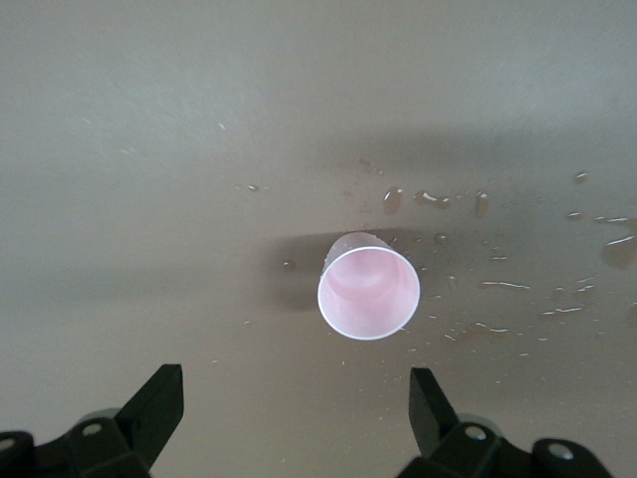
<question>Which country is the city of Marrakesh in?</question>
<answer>Marrakesh is in Morocco.</answer>
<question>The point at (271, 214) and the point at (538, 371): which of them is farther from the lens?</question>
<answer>That would be the point at (538, 371).</answer>
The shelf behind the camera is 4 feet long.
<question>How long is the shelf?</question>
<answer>The shelf is 4 feet long.</answer>
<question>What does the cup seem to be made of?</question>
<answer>Thin plastic or paper</answer>
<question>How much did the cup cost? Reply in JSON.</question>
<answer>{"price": null, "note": "can't tell from the photo"}</answer>
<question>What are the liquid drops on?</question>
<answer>The drops are on the smooth, pale surface around the cup.</answer>
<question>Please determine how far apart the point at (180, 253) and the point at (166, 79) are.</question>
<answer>About 15.4 cm, straight-line.</answer>
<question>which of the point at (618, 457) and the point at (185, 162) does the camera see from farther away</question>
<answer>The more distant is the point at (618, 457).</answer>
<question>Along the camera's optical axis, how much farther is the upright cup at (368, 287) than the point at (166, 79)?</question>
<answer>That's about 5.0 cm.</answer>
